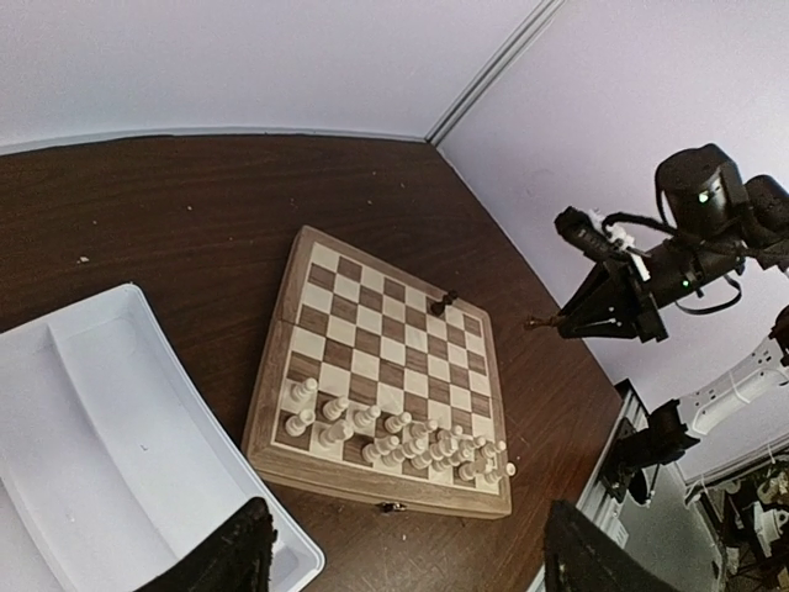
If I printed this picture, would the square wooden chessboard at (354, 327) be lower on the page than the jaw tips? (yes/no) No.
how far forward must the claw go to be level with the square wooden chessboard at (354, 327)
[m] Approximately 0.319 m.
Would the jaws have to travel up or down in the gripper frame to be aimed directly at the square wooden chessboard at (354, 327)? Move down.
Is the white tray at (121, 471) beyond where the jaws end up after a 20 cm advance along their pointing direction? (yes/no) no
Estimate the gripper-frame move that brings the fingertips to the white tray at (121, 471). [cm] Move 21.2 cm to the left, 12.4 cm down and 10.5 cm forward.
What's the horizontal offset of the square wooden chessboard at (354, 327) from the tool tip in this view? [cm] 5.7 cm to the left, roughly.
